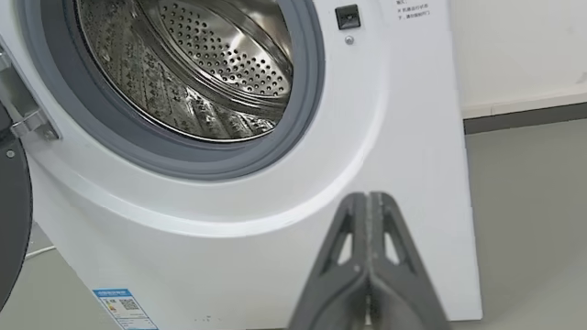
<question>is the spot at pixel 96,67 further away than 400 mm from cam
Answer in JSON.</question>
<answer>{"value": true}</answer>
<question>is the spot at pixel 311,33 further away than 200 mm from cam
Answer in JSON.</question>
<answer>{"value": true}</answer>
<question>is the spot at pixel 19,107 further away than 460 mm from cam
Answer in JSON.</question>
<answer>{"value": true}</answer>
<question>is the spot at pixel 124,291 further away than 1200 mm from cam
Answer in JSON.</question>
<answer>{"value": false}</answer>
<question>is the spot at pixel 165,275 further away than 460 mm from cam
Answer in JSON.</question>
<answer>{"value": true}</answer>
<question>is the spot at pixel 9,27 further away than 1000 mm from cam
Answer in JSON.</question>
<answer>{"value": false}</answer>
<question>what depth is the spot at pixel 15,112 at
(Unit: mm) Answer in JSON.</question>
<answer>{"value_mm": 588}</answer>
